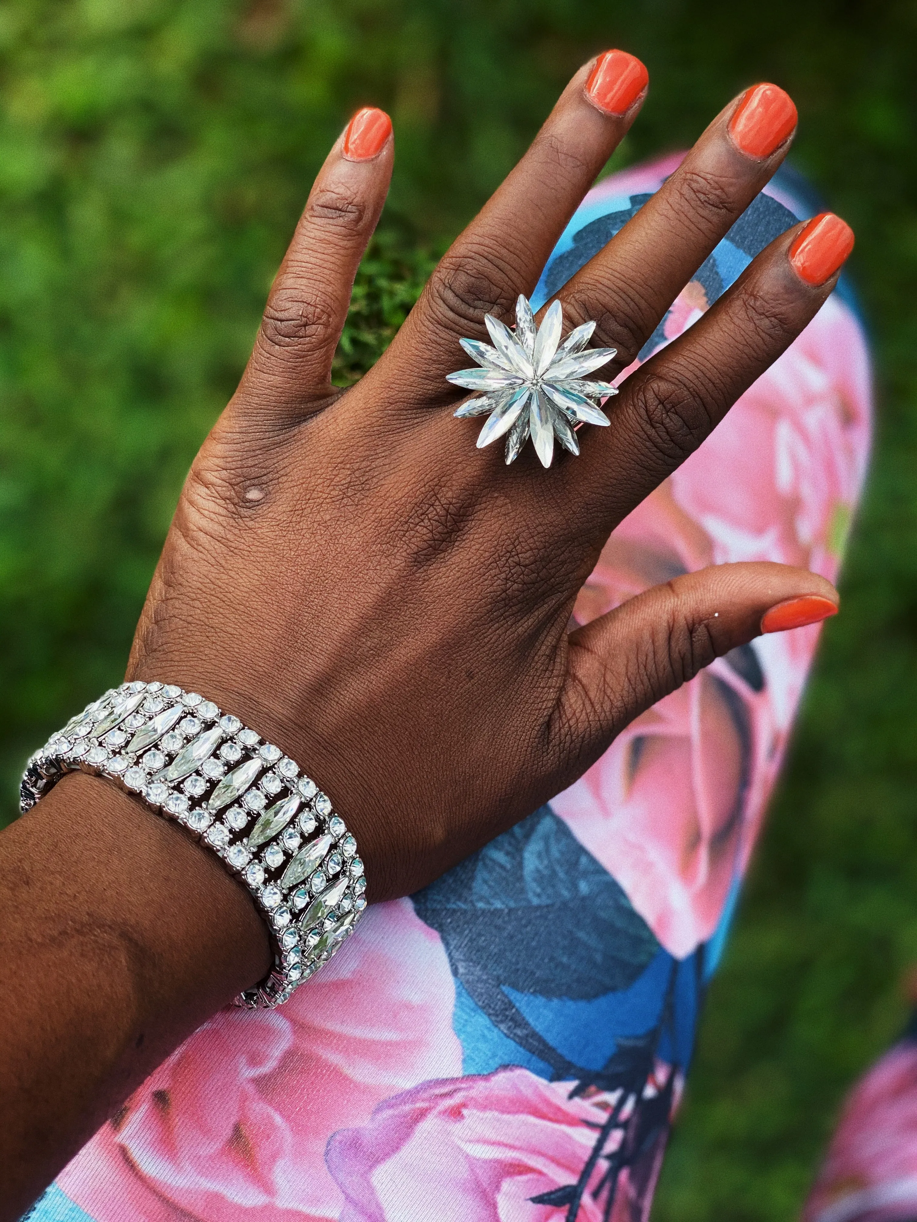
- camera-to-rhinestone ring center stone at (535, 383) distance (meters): 0.325
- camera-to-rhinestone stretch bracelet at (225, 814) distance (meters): 0.307
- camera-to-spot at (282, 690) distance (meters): 0.330
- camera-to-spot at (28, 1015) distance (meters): 0.284
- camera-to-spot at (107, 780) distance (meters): 0.310
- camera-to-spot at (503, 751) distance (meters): 0.340
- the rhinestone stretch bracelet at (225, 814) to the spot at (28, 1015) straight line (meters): 0.048
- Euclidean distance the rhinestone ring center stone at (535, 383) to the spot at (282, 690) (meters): 0.077
